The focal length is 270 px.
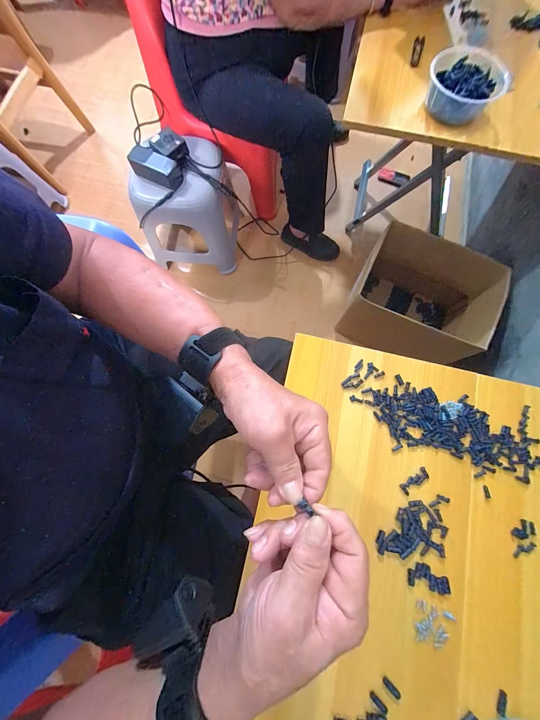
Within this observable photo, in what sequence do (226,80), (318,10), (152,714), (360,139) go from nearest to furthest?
(152,714) → (318,10) → (226,80) → (360,139)

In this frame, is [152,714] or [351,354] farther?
[351,354]

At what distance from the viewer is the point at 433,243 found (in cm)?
78.3

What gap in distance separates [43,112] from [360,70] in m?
1.494

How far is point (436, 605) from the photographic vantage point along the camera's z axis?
1.118 ft

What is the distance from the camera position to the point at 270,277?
1044mm

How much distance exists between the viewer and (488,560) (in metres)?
0.358

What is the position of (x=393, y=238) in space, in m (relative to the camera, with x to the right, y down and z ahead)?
(0.377, -0.370, 0.803)

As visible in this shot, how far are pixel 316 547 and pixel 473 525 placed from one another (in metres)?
0.332

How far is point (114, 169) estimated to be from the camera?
1252 mm

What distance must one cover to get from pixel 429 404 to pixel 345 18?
94.9cm

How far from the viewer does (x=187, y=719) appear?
6.68 inches

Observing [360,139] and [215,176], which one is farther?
[360,139]

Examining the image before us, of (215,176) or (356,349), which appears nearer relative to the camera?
(356,349)

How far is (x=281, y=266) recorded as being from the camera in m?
1.052

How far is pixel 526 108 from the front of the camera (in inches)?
22.88

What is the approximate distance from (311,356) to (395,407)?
150 mm

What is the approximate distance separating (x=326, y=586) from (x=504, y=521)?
355 millimetres

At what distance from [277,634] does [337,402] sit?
0.290 meters

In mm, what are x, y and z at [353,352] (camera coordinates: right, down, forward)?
(135, -13, 426)

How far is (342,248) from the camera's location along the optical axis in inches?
42.38

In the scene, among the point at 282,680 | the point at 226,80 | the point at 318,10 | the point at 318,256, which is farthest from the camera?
the point at 318,256

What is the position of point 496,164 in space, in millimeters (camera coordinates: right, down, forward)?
(857, -737, 992)
